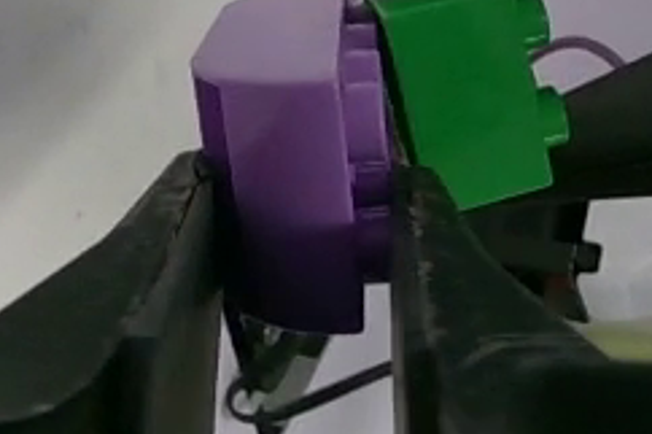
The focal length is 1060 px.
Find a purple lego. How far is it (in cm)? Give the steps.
Location: (284, 68)
Opposite edges: (223, 173), (388, 149)
Apparent size = √((388 - 223)² + (173 - 149)²) = 167 px
Real size ≈ 2.1 cm
Distance = focal length · real size / apparent size = 1060 · 2.1 / 167 = 13.3 cm
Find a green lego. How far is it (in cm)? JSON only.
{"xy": [483, 125], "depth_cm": 15.4}
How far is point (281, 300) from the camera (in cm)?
14.0
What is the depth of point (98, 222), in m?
0.392
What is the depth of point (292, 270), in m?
0.138
